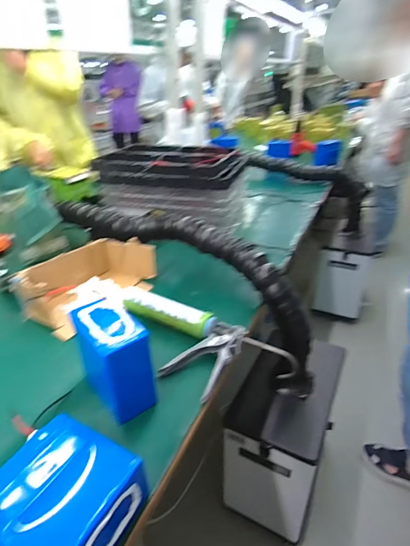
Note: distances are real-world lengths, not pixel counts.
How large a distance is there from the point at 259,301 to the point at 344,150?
6.751ft

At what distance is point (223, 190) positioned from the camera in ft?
3.831

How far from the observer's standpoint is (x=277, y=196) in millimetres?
1622

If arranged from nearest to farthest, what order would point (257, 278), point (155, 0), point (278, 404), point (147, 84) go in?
point (257, 278) < point (278, 404) < point (155, 0) < point (147, 84)

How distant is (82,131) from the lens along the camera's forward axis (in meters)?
1.986

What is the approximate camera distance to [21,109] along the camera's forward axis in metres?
1.865

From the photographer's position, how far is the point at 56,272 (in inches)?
33.81

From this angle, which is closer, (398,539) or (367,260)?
(398,539)

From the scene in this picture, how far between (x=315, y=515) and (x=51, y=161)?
179.9 cm

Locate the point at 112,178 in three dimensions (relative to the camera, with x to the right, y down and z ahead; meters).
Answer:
(-0.325, -0.331, 1.204)

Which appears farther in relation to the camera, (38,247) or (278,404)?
(38,247)

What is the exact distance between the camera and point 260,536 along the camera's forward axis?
1017 mm

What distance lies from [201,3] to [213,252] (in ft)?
3.704

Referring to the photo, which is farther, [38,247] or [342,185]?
[342,185]

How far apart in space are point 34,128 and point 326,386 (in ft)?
6.394

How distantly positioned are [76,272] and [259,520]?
2.998 ft

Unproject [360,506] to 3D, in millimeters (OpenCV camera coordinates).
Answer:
(519, 786, 1149)

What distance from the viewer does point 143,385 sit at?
533 millimetres

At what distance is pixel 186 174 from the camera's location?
44.28 inches

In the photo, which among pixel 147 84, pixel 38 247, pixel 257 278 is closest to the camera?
pixel 257 278

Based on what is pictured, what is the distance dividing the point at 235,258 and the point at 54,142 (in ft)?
5.135

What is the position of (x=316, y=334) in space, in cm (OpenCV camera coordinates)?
(68.9, 38.5, 215.9)

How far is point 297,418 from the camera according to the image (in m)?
0.869
